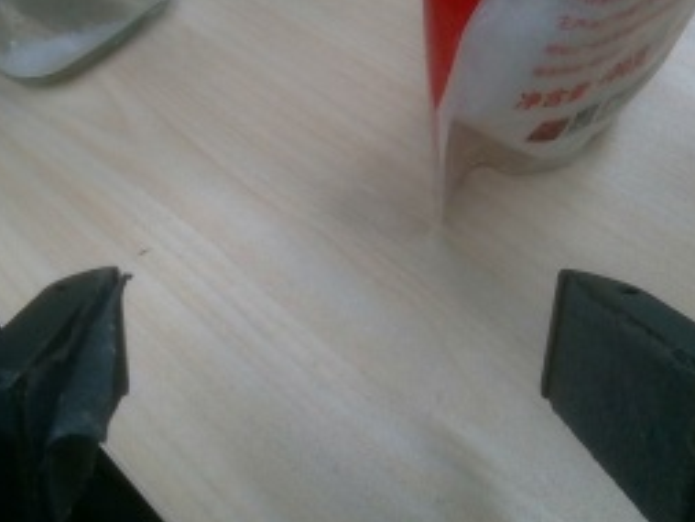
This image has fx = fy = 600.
(1) Where along the depth axis is point column 218, row 449, counting from the camera, in cm? Round it. Leave out the unit.
Solution: 13
(2) Camera-wise, point column 83, row 350 or point column 322, row 149, which is closer?
Solution: point column 83, row 350
(3) From the camera, how far is point column 682, row 292, in cm? Round it. Leave out the unit.
Solution: 16
(4) between point column 685, row 114 and point column 619, row 48 which is further from camera
Solution: point column 685, row 114
(5) From point column 218, row 449, how far is point column 619, row 48, in cm? Round it. Leave out the unit.
Solution: 12
